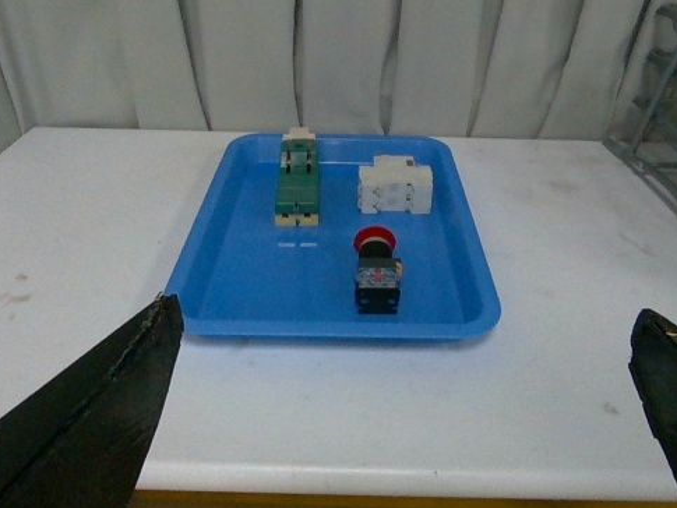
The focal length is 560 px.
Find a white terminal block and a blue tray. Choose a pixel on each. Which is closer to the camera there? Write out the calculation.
White terminal block: pixel (398, 184), depth ≈ 57.4 cm
Blue tray: pixel (250, 277), depth ≈ 49.7 cm
Compare the depths: 49.7 < 57.4
Closer: blue tray
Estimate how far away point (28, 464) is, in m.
0.062
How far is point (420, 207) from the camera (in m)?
0.583
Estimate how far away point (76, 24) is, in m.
0.655
